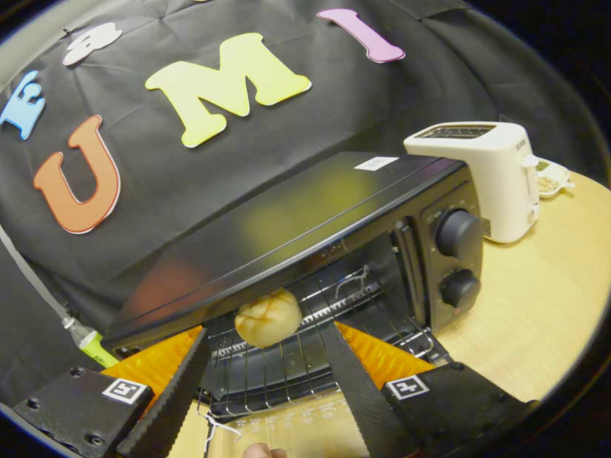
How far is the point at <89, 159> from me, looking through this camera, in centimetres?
40.8 cm
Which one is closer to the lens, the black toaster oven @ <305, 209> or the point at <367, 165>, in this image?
the black toaster oven @ <305, 209>
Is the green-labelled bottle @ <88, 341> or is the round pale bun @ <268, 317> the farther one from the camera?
the green-labelled bottle
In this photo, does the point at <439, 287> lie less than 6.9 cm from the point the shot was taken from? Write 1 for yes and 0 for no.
0
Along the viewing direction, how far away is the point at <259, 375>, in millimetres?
222 mm
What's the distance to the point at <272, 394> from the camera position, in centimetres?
19.5 cm
